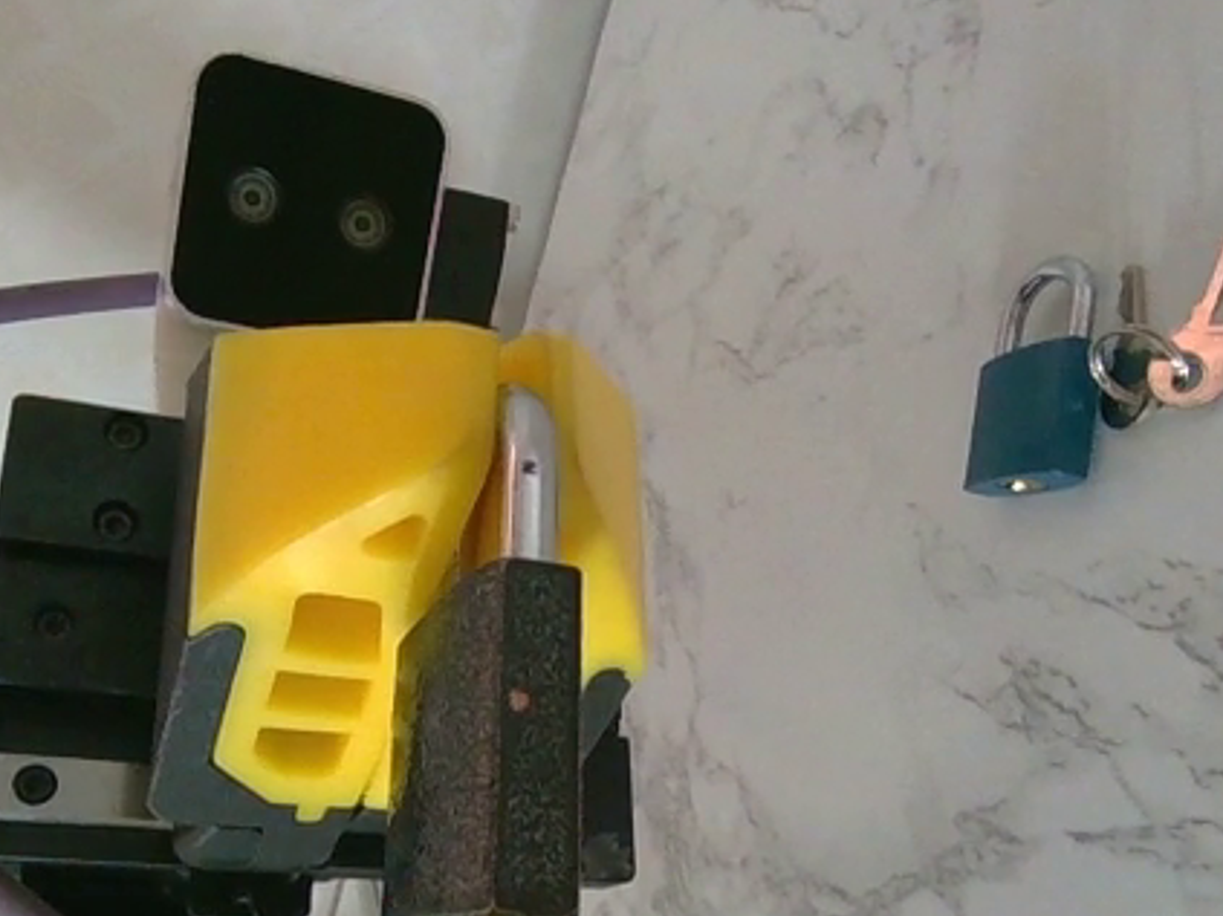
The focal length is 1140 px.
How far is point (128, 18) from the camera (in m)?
0.551
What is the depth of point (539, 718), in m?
0.087
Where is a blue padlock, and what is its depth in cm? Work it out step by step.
Location: (1036, 400)
Endpoints: (1024, 491), (1058, 259)
Span in the image = sqrt((1058 - 1024)^2 + (491 - 259)^2) = 234 px
Physical span: about 4.4 cm
Distance = focal length * physical span / span in the image = 1140 * 4.4 / 234 = 21.4 cm
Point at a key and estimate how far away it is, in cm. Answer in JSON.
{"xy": [1209, 336], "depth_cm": 17.7}
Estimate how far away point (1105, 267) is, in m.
0.202
